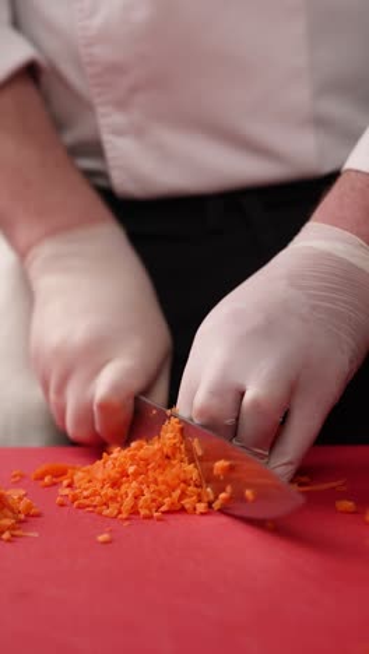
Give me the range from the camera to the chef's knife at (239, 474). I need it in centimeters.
92.6 cm
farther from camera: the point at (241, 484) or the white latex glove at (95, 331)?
the white latex glove at (95, 331)
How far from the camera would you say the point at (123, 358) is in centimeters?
111.4 cm
